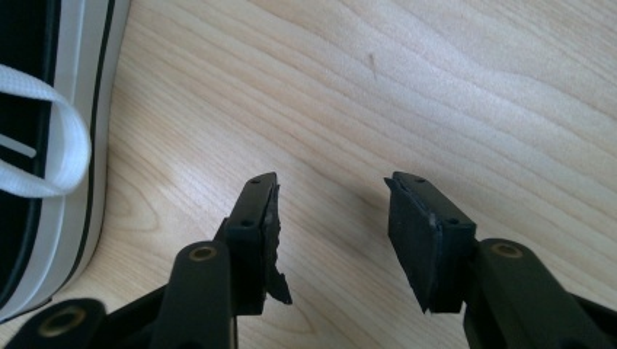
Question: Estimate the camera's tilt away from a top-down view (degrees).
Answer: about 6 deg

